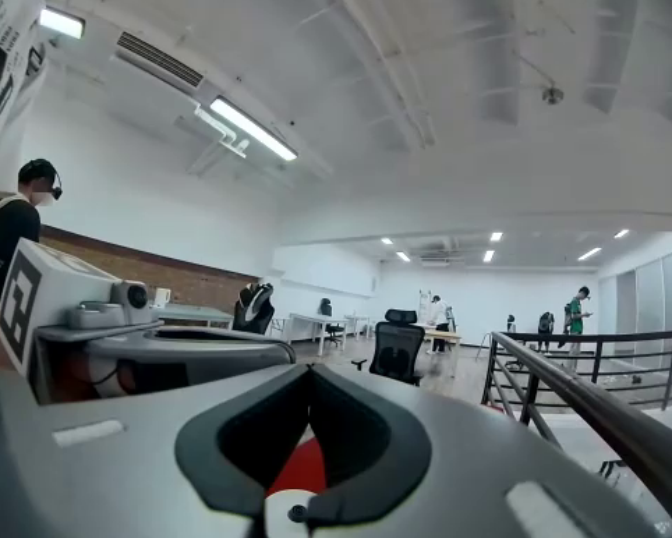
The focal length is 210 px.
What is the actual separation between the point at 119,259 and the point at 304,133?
9.760 ft

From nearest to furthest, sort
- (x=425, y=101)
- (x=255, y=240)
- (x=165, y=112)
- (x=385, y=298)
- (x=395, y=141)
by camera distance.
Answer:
(x=165, y=112), (x=425, y=101), (x=395, y=141), (x=255, y=240), (x=385, y=298)

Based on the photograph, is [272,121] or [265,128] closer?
[265,128]

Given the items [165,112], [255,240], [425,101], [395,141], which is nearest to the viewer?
[165,112]

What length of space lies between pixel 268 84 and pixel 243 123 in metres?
0.591

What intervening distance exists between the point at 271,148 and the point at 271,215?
1768 mm

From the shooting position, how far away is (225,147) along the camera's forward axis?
6.362 ft

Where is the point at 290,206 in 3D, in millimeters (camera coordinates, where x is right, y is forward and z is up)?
(-839, 3750, 1168)

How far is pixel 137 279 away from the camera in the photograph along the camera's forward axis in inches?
80.51

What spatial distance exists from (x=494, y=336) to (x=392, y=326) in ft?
3.425

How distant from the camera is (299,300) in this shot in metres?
4.569

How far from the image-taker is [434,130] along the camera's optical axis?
2260 mm

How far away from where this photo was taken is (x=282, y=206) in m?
3.883

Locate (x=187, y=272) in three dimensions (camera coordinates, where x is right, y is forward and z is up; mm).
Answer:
(-2178, 2633, -68)

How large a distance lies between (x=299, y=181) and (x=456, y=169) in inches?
101.79

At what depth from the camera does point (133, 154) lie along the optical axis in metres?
1.774

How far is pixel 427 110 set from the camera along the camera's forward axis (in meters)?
1.846

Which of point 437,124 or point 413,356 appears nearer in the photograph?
point 413,356

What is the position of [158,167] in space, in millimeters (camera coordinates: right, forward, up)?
(-2414, 2090, 1391)

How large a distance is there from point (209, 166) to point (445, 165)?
3067mm

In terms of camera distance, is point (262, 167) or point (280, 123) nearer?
point (280, 123)

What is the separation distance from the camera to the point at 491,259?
5107 mm

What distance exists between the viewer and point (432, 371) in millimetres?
3489
